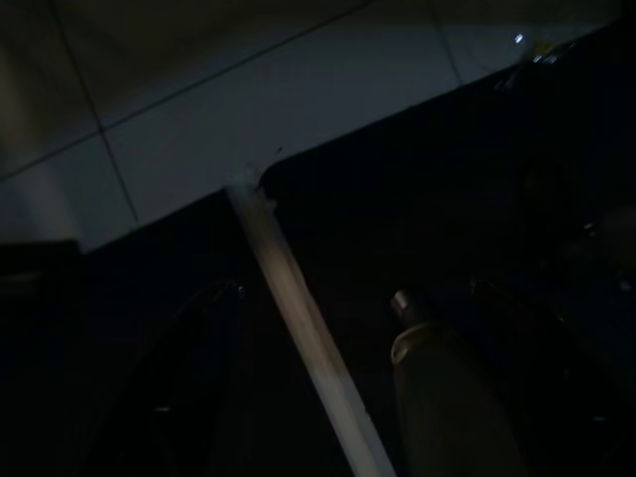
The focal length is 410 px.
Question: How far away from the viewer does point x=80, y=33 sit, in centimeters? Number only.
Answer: 68.8

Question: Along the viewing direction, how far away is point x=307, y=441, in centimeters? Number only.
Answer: 68.5

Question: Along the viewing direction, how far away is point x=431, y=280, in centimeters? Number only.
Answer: 63.9

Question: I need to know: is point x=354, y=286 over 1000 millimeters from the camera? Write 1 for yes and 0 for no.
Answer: 0

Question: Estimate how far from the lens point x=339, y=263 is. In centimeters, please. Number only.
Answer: 65.1

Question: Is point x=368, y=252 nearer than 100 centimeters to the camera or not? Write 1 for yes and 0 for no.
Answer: 1

